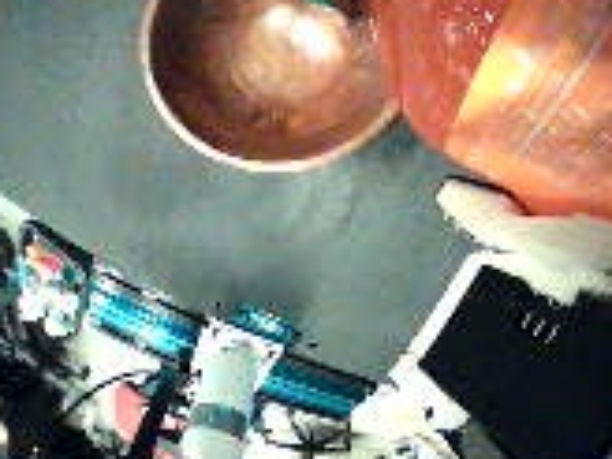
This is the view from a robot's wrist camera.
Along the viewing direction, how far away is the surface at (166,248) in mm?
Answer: 328
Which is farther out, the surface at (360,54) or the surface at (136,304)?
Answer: surface at (136,304)
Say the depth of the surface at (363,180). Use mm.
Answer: 284
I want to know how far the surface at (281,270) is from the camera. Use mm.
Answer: 329
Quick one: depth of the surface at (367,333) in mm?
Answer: 355
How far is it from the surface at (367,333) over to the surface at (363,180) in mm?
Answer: 201
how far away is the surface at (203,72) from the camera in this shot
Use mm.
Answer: 213
